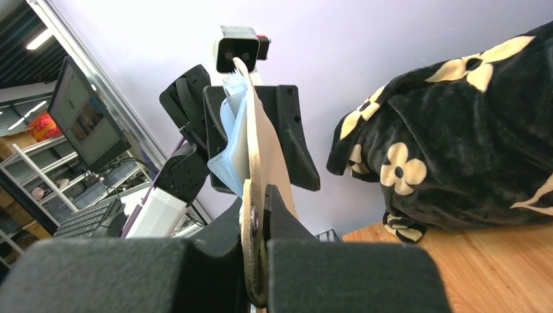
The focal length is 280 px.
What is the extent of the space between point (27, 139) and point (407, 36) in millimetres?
4531

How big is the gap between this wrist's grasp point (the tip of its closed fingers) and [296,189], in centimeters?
60.8

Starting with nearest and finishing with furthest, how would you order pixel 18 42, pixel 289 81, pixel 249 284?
pixel 249 284 < pixel 289 81 < pixel 18 42

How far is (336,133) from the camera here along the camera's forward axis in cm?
60.8

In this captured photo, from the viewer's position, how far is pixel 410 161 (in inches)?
19.72

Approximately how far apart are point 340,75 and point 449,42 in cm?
23.1

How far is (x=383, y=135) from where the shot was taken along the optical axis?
534 mm

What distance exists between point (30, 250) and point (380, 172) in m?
0.57

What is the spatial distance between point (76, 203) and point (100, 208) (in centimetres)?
382.4

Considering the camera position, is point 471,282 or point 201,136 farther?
point 471,282

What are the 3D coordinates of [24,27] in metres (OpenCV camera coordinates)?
(-2.702, -1.377, 3.018)

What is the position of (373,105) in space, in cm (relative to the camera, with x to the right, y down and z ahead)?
(19.0, -9.5, 53.6)

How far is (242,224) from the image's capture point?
9.1cm

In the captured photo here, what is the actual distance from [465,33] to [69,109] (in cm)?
88.4

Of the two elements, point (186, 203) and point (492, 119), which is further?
point (492, 119)

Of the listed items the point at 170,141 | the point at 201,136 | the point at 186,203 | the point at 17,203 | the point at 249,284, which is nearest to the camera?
the point at 249,284

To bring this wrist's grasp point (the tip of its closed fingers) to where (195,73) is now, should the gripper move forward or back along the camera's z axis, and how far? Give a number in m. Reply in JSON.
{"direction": "forward", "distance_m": 0.187}

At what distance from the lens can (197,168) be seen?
1.190ft

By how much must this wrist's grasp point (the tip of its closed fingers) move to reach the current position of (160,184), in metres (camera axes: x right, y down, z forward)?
(-0.144, 0.019, 0.222)

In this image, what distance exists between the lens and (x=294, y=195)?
2.485ft

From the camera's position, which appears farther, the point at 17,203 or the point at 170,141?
the point at 17,203

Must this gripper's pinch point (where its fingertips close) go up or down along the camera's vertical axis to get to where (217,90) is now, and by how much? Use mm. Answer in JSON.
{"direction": "up", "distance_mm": 80}

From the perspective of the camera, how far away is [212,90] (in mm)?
262

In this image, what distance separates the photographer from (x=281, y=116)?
284 mm

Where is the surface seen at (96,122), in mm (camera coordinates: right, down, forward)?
(-378, -69, 594)

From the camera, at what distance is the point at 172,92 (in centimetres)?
34.2

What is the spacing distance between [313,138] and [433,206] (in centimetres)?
29.6
